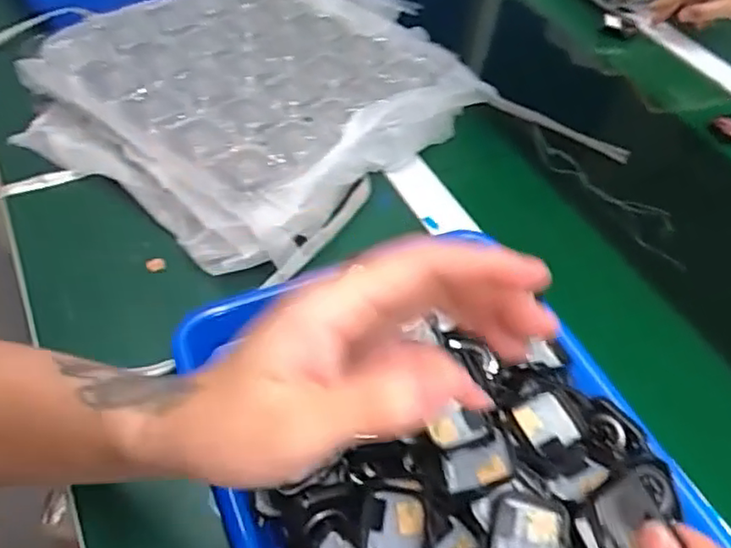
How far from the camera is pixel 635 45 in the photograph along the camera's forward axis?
0.81 metres

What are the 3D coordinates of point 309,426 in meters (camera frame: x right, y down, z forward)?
(-0.018, 0.050, 0.217)

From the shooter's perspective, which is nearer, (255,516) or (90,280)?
(255,516)

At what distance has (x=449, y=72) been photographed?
0.60m

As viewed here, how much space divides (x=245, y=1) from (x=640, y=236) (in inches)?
17.99

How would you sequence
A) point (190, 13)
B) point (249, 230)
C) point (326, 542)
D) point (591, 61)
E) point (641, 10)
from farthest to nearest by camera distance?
point (591, 61)
point (641, 10)
point (190, 13)
point (249, 230)
point (326, 542)

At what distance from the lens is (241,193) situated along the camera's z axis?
47.1cm

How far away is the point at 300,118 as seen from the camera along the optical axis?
53.7 cm

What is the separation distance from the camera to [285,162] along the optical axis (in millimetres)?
495

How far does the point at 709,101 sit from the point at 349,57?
1.669ft

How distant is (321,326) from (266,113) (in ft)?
1.16

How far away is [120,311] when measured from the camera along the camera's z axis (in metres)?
0.51

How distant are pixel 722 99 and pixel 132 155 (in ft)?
2.34

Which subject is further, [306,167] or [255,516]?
[306,167]

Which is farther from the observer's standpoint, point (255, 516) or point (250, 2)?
point (250, 2)

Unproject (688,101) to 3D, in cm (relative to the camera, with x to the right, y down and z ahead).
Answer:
(42.7, -22.8, 83.7)

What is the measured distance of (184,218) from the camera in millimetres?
501

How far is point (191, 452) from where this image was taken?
23.7 cm

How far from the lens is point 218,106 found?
1.793 feet

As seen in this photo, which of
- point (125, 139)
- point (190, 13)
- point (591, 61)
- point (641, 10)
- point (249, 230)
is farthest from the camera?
point (591, 61)

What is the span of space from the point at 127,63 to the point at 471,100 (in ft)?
1.05

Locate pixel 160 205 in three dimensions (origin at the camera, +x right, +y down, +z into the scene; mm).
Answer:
(-160, -53, 512)

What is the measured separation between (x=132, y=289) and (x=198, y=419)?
29.5 cm
